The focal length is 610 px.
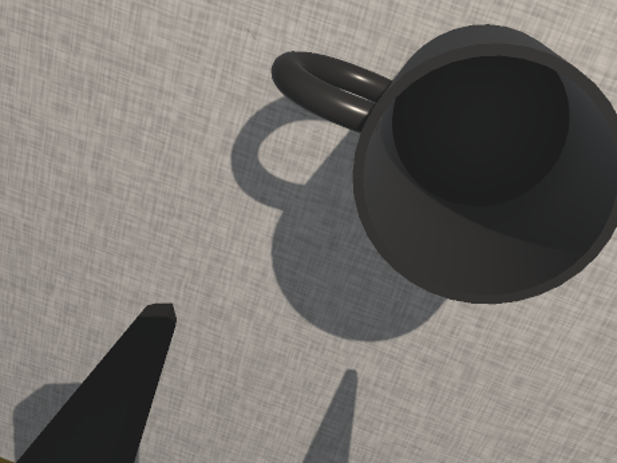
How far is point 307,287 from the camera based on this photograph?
0.926ft

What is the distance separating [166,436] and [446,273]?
8.47 inches

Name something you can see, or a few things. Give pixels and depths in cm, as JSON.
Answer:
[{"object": "mug", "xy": [475, 161], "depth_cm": 23.8}]

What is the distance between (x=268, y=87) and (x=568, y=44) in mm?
118

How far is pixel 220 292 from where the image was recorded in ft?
0.965

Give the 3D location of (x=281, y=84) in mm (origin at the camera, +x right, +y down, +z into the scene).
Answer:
(-8, -44, 182)

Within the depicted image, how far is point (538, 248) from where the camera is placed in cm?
19.0

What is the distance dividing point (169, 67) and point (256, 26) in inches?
1.66

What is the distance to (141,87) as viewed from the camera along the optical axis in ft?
0.868

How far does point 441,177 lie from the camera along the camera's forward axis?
0.244m

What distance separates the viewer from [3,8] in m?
0.266

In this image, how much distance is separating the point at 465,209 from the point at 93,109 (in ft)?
0.545

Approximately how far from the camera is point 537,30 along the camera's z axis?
0.719 ft

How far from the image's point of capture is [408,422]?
0.976 feet

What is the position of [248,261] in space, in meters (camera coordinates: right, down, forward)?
(-0.028, 0.014, 0.284)
